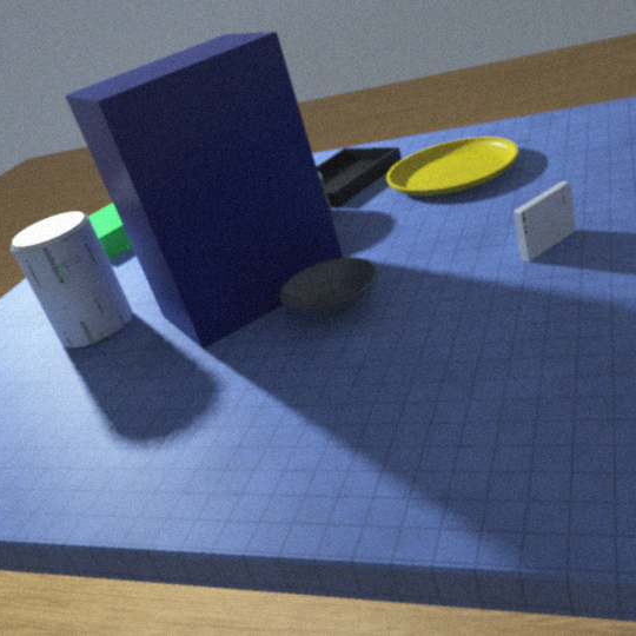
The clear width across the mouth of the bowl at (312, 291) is 8.0 centimetres.
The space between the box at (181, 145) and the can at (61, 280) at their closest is 3.3 centimetres.
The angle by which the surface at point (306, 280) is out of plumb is 43°.
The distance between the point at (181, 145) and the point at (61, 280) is 18.3 centimetres.
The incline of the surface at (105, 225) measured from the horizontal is 0°.
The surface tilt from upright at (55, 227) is 90°.
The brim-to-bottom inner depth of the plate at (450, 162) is 1.2 centimetres.
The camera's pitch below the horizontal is 28°.
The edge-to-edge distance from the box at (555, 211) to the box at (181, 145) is 16.0 centimetres.
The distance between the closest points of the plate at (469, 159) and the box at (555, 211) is 13.7 centimetres.
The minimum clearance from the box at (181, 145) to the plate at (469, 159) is 12.5 centimetres.
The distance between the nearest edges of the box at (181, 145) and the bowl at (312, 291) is 0.6 centimetres.
